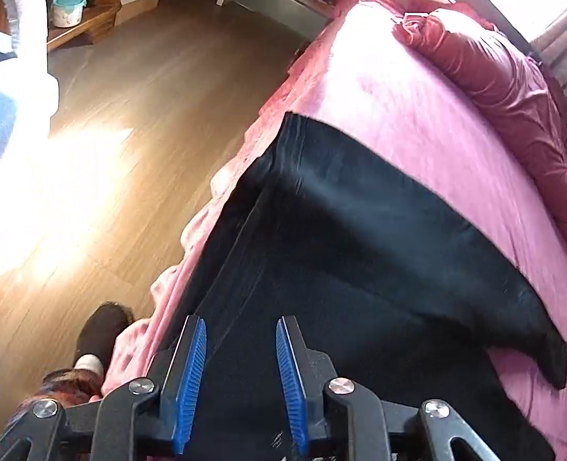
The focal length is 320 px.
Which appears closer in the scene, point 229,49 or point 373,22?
point 373,22

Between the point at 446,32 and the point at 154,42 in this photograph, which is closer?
the point at 446,32

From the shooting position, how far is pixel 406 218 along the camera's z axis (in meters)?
0.367

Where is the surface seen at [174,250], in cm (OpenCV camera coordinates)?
(-25.3, 4.6, 71.8)

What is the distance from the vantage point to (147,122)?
2.736 ft

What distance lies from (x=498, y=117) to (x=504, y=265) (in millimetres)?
753

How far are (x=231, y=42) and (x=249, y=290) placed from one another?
1.302m

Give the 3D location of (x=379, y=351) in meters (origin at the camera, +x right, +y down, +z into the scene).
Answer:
(0.086, 0.104, 0.260)

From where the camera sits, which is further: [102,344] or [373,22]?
[373,22]

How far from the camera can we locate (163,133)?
844mm

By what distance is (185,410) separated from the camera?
7.2 cm

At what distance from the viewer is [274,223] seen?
0.913 ft

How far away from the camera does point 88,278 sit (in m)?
0.594

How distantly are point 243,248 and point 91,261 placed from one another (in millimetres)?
526

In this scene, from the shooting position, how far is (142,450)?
5.8 centimetres

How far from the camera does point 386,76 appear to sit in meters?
0.614

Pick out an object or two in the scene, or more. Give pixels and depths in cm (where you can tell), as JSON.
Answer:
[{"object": "pink bed", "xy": [415, 97], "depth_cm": 62.9}, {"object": "bunched dark-red duvet", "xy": [504, 92]}, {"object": "wooden floor", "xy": [121, 145], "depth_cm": 76.5}]

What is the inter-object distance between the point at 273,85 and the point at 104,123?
0.679 metres
